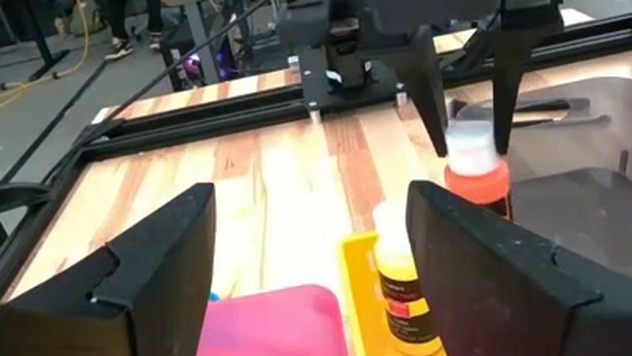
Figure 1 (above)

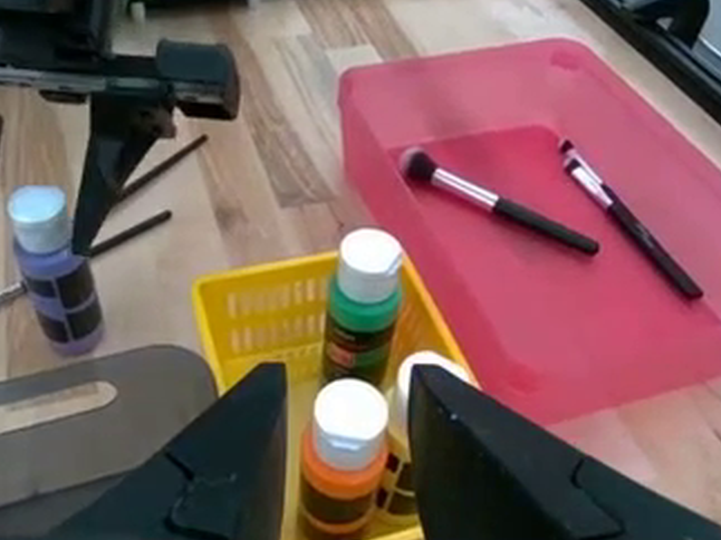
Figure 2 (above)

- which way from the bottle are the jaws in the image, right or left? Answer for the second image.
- Right.
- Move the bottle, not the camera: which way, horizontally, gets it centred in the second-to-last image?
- Left.
